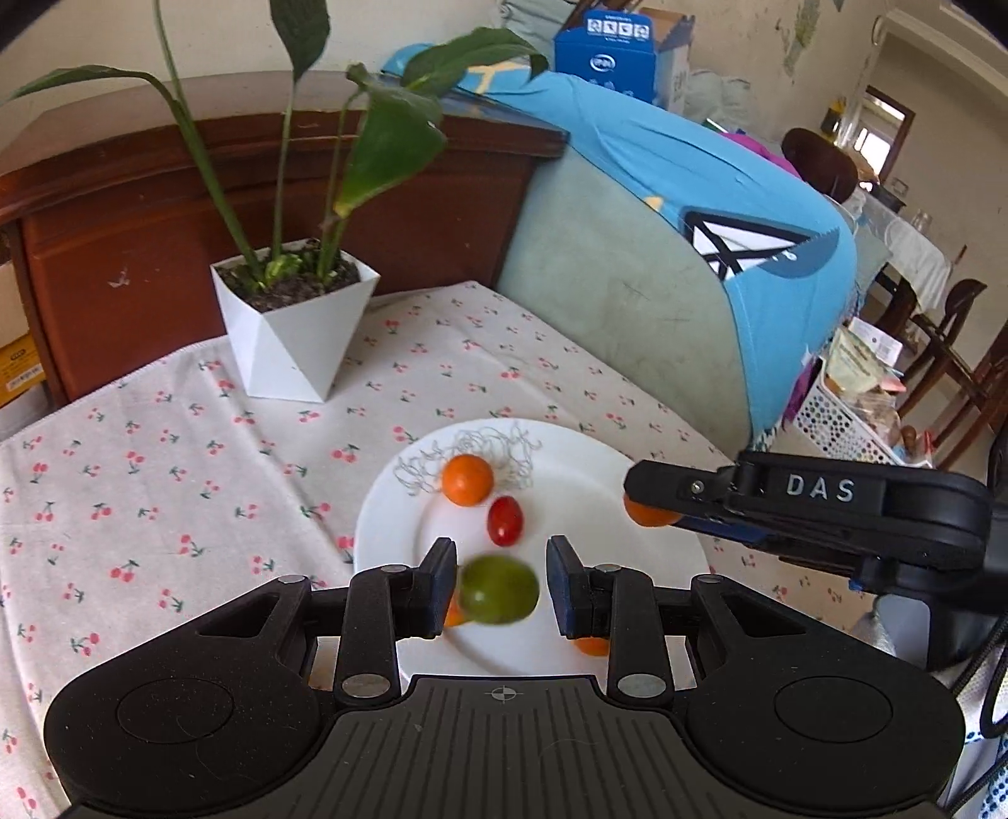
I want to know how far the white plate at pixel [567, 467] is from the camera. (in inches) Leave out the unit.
12.1
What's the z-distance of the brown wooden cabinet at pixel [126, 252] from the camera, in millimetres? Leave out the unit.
204
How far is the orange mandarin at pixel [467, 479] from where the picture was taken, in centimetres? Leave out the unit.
25.4
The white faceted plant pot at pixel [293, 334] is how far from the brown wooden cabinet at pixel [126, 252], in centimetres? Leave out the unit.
13.3
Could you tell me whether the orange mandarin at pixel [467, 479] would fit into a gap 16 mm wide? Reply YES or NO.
NO
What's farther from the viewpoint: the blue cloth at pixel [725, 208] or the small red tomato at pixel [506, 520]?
blue cloth
